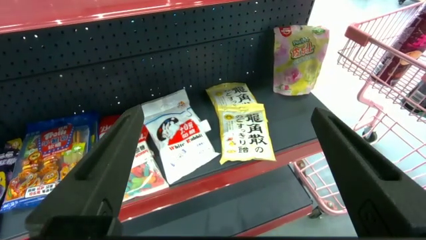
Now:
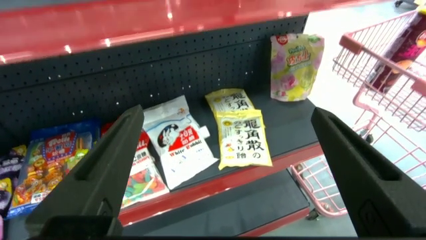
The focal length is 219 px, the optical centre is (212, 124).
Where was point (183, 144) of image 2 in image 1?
[183, 137]
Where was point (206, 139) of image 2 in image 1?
[206, 132]
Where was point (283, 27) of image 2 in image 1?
[287, 18]
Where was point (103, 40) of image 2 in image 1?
[97, 15]
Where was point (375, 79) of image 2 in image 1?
[382, 71]
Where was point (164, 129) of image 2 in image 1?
[163, 122]
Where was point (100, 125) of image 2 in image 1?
[98, 118]
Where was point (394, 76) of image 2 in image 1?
[402, 68]
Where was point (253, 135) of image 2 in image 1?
[255, 128]
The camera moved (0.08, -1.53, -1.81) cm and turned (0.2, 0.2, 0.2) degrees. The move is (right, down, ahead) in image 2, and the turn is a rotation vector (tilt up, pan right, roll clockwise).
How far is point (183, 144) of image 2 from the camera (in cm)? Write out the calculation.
Same point in image 1: (183, 137)
Lens distortion: small
Without the rotation = (183, 137) rotated by (-0.2, -0.2, -0.2) degrees = (182, 138)
Disparity in y = 138 − 144 = -6 px, too small to triangulate
Estimated depth ≈ 54.6 cm
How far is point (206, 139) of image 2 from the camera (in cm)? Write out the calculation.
Same point in image 1: (206, 132)
Lens distortion: small
Without the rotation = (206, 132) rotated by (-0.2, -0.2, -0.2) degrees = (205, 133)
Disparity in y = 133 − 139 = -6 px, too small to triangulate
Estimated depth ≈ 59.6 cm
